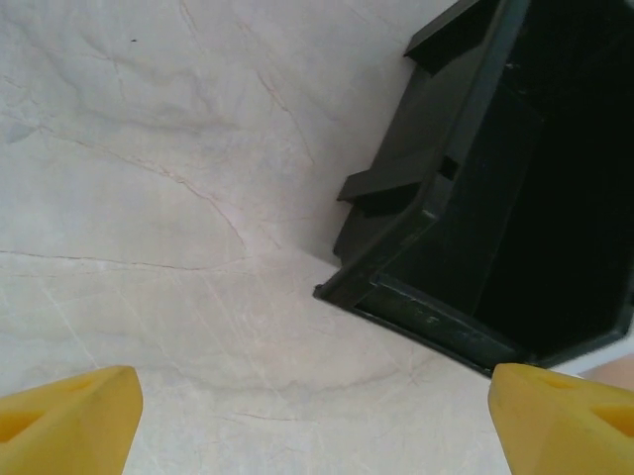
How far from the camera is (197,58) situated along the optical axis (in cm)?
17.6

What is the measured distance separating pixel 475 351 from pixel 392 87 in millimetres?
145

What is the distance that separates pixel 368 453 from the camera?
0.682 feet

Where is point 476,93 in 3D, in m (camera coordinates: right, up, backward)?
(0.058, 0.051, -0.134)

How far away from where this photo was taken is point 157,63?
0.170 m

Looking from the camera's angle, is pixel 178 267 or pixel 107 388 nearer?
pixel 107 388

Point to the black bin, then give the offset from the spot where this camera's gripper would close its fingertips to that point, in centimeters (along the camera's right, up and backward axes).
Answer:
(475, 198), offset (9.6, 5.9, -13.5)

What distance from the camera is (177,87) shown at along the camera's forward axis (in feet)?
0.568

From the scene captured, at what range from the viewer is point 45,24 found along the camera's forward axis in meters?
0.155

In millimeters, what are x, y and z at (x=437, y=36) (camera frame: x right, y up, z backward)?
(62, 100, -189)

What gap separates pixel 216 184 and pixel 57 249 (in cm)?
7.0

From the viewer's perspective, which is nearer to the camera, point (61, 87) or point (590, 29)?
point (61, 87)

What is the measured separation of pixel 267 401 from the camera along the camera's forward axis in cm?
18.8

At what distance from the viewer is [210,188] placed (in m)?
0.178

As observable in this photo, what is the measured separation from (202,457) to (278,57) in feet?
0.633

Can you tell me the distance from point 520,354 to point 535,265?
4.7cm

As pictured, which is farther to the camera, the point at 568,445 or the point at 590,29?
the point at 590,29

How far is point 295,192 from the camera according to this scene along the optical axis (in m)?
0.193
